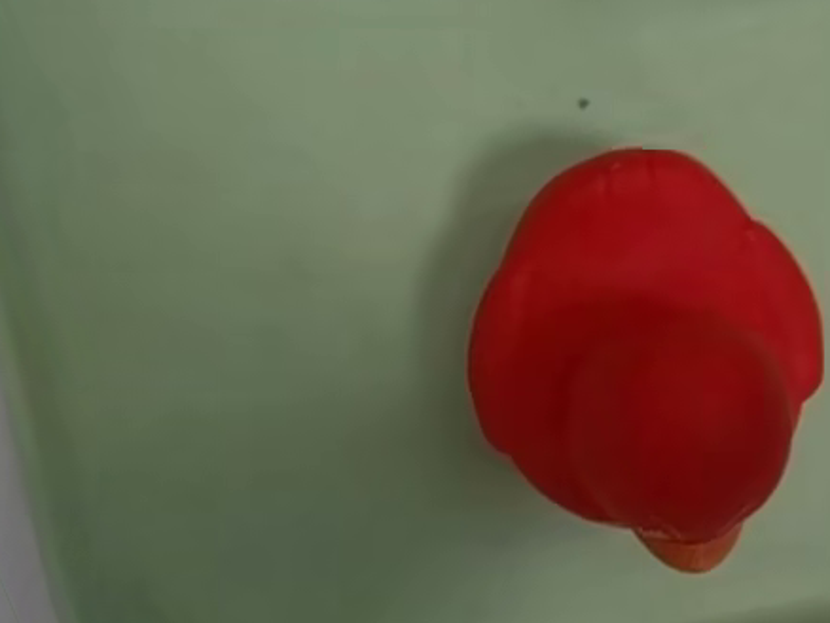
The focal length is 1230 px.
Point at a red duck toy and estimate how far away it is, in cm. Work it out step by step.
Location: (643, 353)
Opposite edges: (500, 265), (798, 423)
Span in the image = √((798 − 500)² + (423 − 265)²) = 337 px
Real span ≈ 4.2 cm
Depth = focal length × real span / span in the image = 1230 × 4.2 / 337 = 15.3 cm
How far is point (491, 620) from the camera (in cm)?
18.4
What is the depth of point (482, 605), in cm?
18.4
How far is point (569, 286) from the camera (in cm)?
15.5
